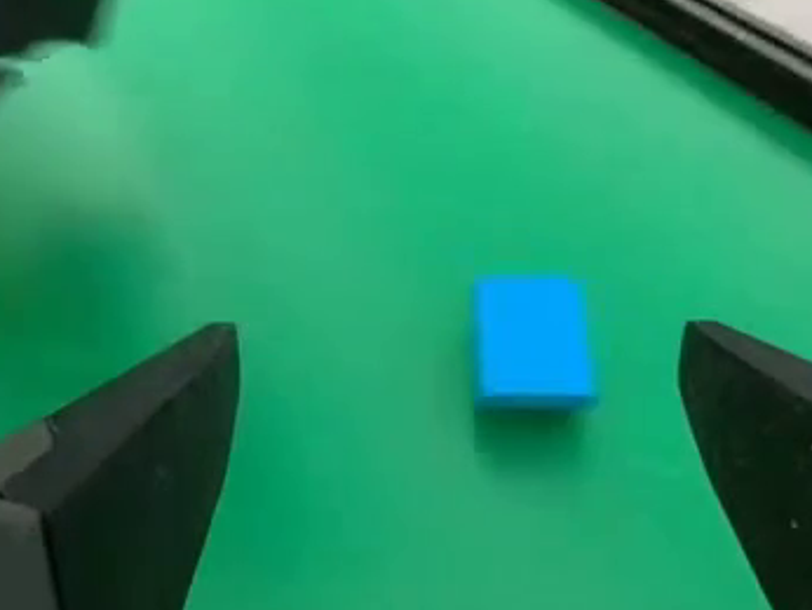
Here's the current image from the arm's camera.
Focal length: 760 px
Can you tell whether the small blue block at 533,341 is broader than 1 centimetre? yep
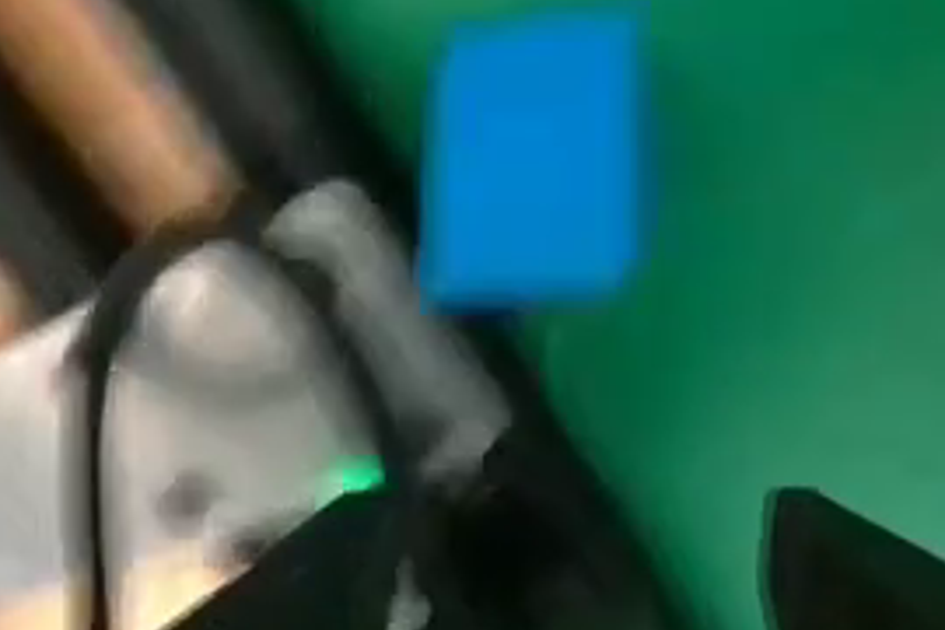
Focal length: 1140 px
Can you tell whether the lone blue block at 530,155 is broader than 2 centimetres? yep
